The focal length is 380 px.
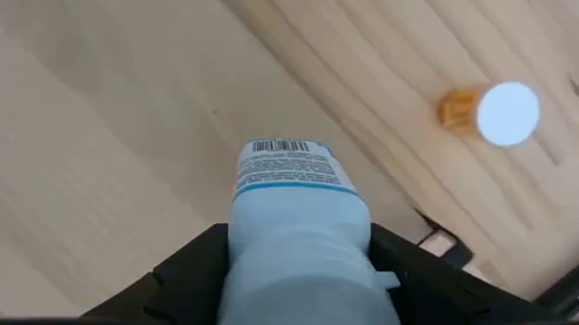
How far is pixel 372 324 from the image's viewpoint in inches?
2.84

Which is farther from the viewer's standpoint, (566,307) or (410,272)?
(566,307)

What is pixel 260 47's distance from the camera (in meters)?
0.178

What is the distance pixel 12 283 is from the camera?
0.187 metres

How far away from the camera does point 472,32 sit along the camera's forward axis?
0.335 m

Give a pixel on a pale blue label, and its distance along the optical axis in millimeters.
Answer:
[291, 168], 109 millimeters

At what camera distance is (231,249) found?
0.294ft

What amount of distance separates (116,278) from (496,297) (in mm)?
180

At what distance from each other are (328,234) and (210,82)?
11.7 centimetres

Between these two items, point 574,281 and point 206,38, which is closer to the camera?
point 206,38

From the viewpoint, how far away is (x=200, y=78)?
0.178 metres

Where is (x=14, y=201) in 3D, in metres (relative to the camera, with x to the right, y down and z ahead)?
(-0.138, 0.019, 0.180)

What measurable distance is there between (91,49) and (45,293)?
0.421 feet

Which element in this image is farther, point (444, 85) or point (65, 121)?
point (444, 85)

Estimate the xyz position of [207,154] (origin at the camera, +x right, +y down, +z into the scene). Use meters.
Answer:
(-0.040, -0.004, 0.184)

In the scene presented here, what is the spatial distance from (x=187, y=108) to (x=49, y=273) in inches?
4.47

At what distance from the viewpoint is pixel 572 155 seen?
362 millimetres

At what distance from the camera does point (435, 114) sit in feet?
1.129
